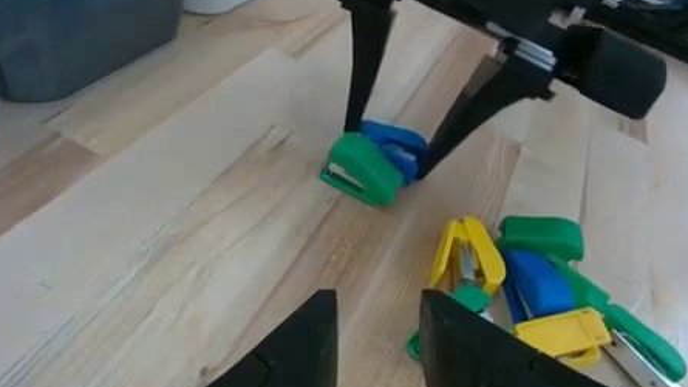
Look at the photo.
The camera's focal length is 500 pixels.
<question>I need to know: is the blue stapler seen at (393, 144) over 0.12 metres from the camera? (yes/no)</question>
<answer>yes</answer>
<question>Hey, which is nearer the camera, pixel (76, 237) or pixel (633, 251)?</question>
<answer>Pretty sure it's pixel (76, 237).</answer>
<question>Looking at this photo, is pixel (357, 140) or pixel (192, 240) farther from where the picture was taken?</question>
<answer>pixel (357, 140)</answer>
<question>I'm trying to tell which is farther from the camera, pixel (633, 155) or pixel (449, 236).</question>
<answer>It's pixel (633, 155).</answer>
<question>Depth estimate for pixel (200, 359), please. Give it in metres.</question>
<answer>I'd estimate 0.172 metres.</answer>
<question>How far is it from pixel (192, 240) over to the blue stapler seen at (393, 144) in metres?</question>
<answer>Somewhere around 0.116 metres.</answer>
